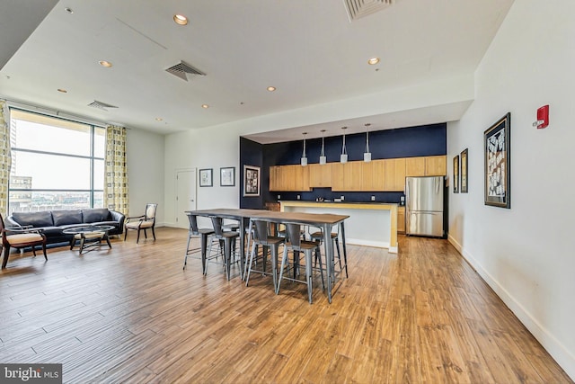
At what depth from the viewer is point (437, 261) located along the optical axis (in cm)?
396

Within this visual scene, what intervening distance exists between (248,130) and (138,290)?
4379 mm

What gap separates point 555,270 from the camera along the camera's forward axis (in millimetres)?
1692

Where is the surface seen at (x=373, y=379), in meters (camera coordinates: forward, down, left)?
(1.48, 1.22, -0.56)

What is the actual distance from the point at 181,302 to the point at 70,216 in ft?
16.4

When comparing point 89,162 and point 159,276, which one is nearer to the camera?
point 159,276

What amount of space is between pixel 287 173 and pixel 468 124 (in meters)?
5.15

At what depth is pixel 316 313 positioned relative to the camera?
2303 millimetres

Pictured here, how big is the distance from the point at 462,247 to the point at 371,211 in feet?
5.74

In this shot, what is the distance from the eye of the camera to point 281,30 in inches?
105

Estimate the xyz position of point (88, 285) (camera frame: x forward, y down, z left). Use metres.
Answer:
(2.99, 1.24, 2.63)

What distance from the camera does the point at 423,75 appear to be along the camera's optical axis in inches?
144

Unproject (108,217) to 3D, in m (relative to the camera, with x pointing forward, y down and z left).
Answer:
(6.09, 0.68, 4.83)

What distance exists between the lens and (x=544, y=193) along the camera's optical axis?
1.83 m

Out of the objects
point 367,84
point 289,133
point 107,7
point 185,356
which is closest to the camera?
point 185,356

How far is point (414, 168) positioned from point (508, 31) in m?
4.16

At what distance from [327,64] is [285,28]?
97 centimetres

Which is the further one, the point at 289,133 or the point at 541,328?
the point at 289,133

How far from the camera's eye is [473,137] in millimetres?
3650

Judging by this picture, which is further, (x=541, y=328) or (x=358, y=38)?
(x=358, y=38)

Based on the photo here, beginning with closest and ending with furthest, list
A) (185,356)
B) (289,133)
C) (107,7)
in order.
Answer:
(185,356) → (107,7) → (289,133)

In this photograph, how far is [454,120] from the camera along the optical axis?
4562 millimetres

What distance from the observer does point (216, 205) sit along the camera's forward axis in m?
6.81
